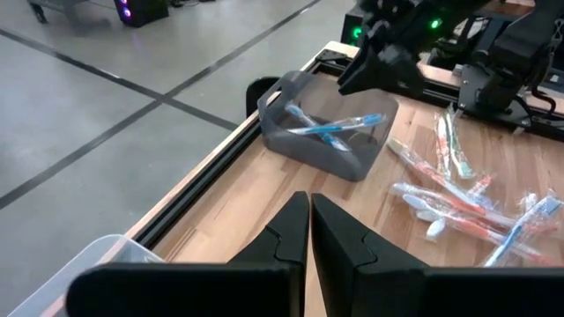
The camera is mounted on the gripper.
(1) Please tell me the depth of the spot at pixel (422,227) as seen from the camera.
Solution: roughly 1.3 ft
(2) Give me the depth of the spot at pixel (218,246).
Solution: roughly 1.1 ft
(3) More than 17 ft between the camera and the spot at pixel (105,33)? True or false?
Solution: false
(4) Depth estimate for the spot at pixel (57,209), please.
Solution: roughly 4.5 ft
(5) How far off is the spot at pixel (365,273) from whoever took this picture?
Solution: roughly 0.2 ft
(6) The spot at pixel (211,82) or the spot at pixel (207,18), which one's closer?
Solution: the spot at pixel (211,82)
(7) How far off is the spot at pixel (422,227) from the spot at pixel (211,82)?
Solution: roughly 7.2 ft
